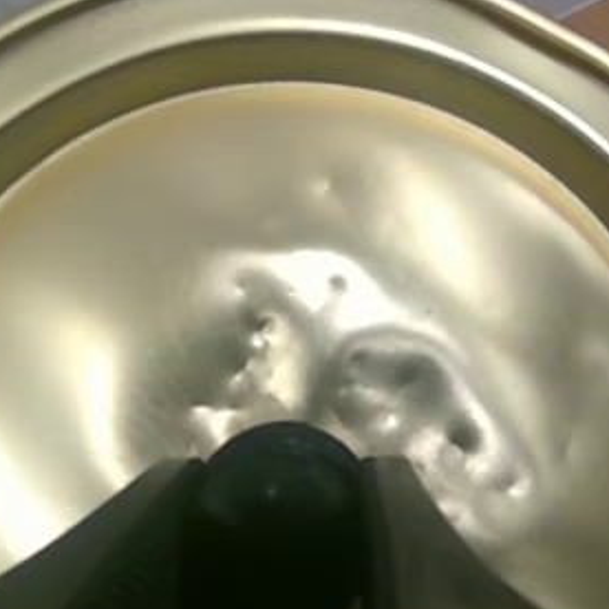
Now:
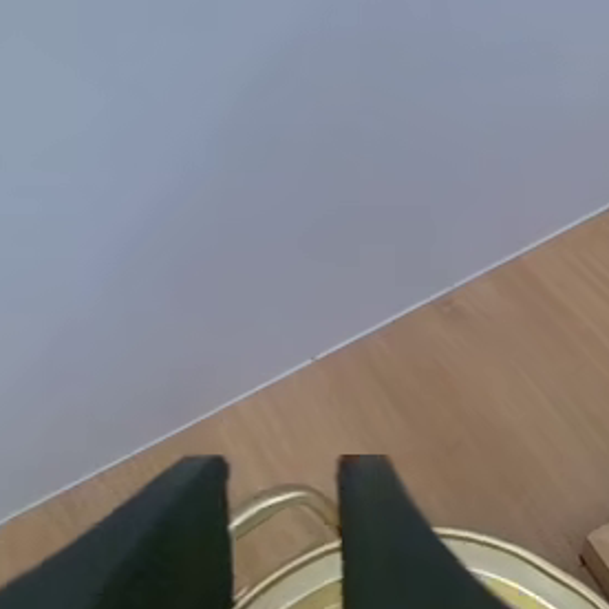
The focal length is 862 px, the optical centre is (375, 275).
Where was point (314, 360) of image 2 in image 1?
hidden
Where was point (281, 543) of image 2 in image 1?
hidden
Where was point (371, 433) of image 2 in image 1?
hidden
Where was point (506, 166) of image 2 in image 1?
out of view
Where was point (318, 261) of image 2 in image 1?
out of view
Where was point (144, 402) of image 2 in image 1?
hidden
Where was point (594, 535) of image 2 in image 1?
out of view
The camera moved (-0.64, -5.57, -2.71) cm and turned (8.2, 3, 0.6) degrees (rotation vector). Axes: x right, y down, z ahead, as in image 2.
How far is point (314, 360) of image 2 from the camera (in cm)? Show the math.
Same point in image 1: hidden, so can't triangulate
Depth ≈ 43.9 cm
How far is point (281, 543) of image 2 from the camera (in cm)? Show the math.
Same point in image 1: hidden, so can't triangulate
Depth ≈ 38.3 cm
